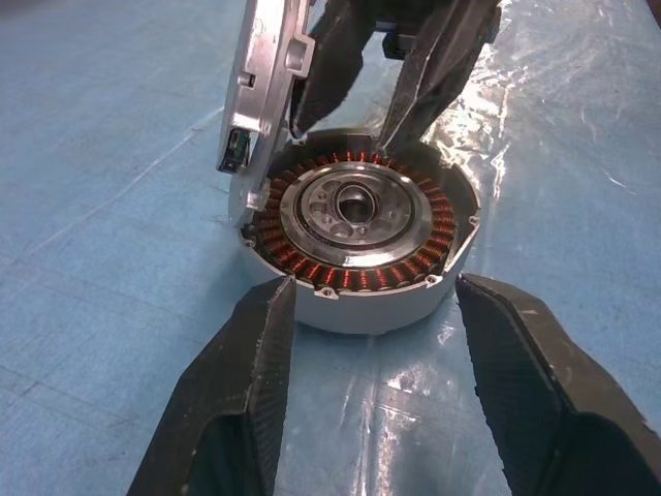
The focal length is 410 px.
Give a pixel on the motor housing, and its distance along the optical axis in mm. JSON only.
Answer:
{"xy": [362, 233], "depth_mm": 152}

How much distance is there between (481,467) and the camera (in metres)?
0.118

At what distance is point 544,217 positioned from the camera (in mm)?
189

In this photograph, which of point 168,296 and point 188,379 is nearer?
point 188,379

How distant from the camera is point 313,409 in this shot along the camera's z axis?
0.130 meters

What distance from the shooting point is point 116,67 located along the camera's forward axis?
29.1cm

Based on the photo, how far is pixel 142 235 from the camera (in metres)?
0.182

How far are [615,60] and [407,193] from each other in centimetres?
27.9

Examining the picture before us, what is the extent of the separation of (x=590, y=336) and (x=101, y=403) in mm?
171

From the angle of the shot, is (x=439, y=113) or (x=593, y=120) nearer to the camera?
(x=439, y=113)

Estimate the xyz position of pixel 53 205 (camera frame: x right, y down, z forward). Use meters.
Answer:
(-0.137, -0.022, 0.195)

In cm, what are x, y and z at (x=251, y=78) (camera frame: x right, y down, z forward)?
(-2.2, -4.6, 10.8)

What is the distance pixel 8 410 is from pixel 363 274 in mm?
125

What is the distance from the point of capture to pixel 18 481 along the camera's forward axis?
0.117 meters

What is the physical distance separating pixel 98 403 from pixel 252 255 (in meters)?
0.070

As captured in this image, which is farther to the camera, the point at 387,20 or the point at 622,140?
the point at 622,140

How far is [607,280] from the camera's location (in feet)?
0.539

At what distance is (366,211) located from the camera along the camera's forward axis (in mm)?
160
